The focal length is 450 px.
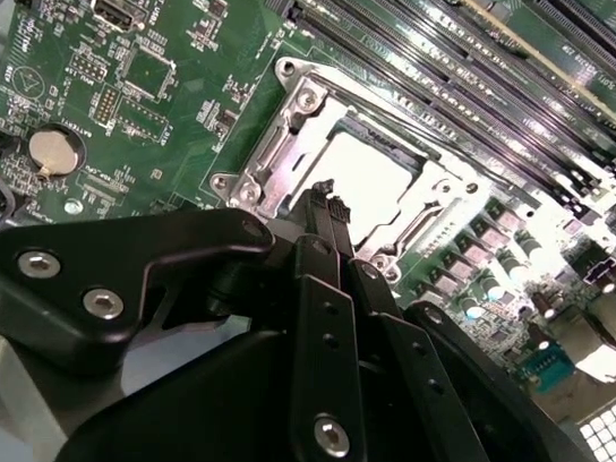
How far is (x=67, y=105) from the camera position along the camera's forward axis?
176mm

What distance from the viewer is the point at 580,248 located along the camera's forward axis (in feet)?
0.712

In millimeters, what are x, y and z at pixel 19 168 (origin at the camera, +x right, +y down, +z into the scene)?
(-126, -28, 189)

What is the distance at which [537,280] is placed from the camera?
0.226m

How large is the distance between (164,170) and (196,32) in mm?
58

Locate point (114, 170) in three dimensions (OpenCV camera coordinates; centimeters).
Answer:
(-8.4, -2.6, 19.1)

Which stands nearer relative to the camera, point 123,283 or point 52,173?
point 123,283

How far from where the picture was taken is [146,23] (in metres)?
0.162

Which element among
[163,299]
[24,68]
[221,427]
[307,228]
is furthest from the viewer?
[24,68]

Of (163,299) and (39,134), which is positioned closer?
(163,299)

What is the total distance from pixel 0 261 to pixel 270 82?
128mm

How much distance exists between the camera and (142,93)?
0.175m

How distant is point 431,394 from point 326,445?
28 mm

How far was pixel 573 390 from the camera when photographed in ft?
0.779

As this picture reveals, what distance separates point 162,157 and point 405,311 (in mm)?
122

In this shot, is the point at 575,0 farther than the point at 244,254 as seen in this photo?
Yes

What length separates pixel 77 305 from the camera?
0.222 ft

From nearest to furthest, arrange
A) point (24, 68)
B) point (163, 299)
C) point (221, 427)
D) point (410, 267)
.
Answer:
point (221, 427) → point (163, 299) → point (24, 68) → point (410, 267)

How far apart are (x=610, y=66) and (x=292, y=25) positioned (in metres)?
0.115

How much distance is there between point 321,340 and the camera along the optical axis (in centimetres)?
8.3

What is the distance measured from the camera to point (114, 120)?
180mm

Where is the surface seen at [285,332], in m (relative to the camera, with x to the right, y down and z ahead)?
(-0.005, 0.021, 0.092)

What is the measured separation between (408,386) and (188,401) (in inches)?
1.58
